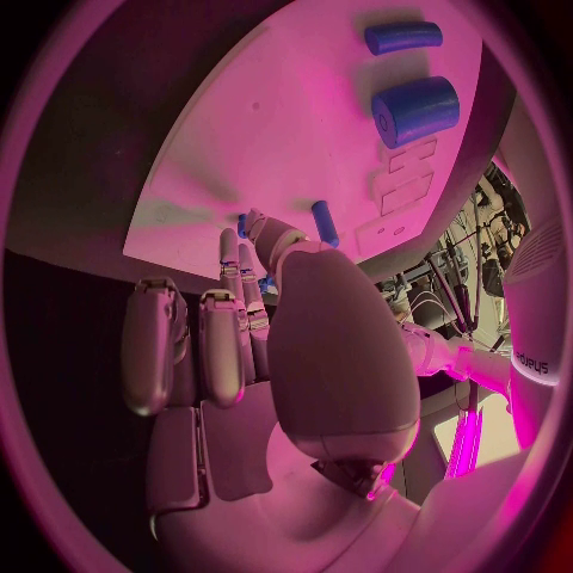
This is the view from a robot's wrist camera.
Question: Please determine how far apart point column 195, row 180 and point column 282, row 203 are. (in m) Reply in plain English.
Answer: Around 0.081 meters.

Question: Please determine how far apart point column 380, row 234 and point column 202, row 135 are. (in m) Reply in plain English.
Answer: Around 0.267 meters.

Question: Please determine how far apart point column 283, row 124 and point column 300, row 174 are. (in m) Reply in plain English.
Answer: Around 0.042 meters.

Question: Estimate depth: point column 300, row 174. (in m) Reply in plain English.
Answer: The camera is 0.123 meters from point column 300, row 174.

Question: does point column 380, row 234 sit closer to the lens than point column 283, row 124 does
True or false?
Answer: false

